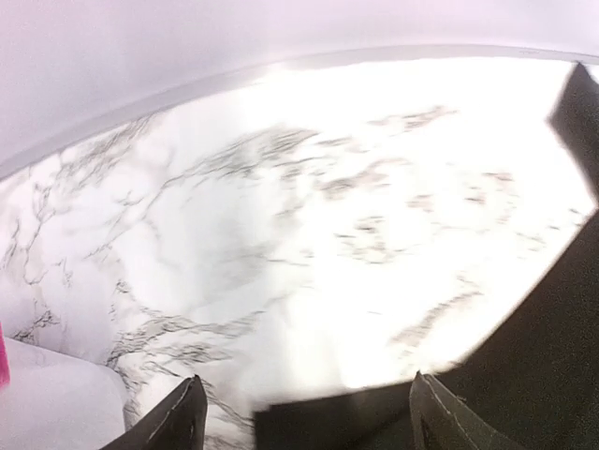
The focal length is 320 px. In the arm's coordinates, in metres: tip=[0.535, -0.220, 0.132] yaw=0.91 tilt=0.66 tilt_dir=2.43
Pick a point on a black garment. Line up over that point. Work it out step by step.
Black garment: at (529, 383)
Spot straight below the gripper: (303, 346)
Error right in the picture ≈ 0.195 m
Error up in the picture ≈ -0.055 m
Picture right, in the arm's axes = (cos(yaw), sin(yaw)) = (cos(0.91), sin(0.91)) = (0.614, 0.790)
Picture up, in the arm's axes = (-sin(yaw), cos(yaw)) = (-0.790, 0.614)
Move = error right × picture right + error up × picture up = 0.195 × (0.614, 0.790) + (-0.055) × (-0.790, 0.614) = (0.163, 0.120) m
Target = tip + move = (0.535, -0.220) + (0.163, 0.120) = (0.698, -0.100) m
Distance to move = √(0.163² + 0.120²) = 0.202 m
Lined up before moving (within 0.02 m)? 0.202 ≥ 0.02, so no
